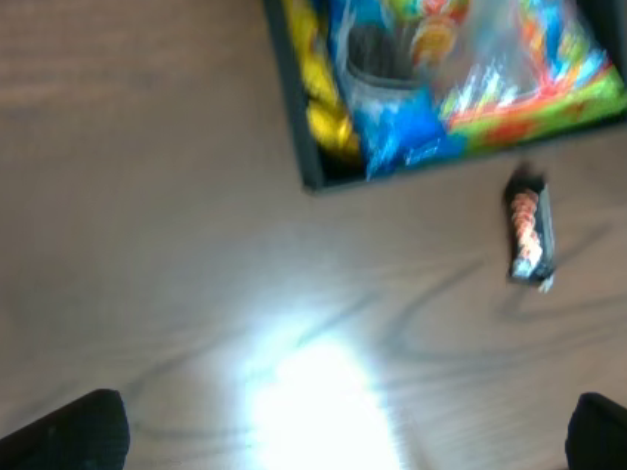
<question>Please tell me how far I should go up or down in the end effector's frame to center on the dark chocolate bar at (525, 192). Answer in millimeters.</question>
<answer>44 millimeters down.</answer>
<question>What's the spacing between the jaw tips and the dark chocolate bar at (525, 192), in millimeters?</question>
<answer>291 millimeters.</answer>
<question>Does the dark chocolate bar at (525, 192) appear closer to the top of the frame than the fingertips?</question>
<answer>Yes.</answer>
